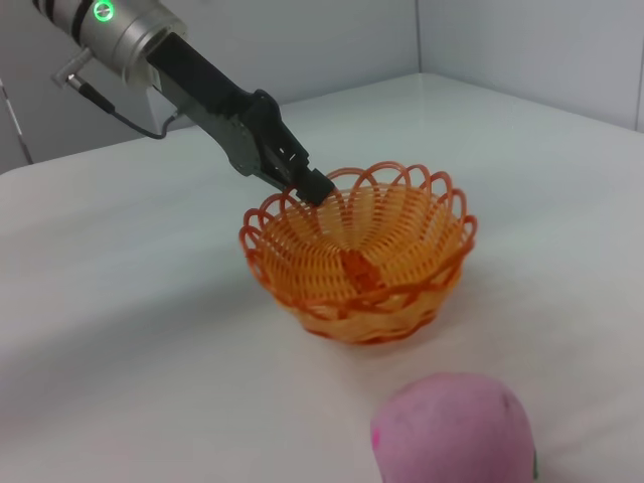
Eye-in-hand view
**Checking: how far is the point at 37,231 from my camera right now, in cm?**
That's 55.2 centimeters.

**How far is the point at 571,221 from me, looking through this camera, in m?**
Roughly 0.432 meters from the viewpoint.

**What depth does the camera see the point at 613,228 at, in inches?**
About 16.4 inches from the camera.

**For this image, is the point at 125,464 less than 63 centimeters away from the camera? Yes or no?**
Yes

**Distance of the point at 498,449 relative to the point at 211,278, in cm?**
Approximately 26.8 centimeters.

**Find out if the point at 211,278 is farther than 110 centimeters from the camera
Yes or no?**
No

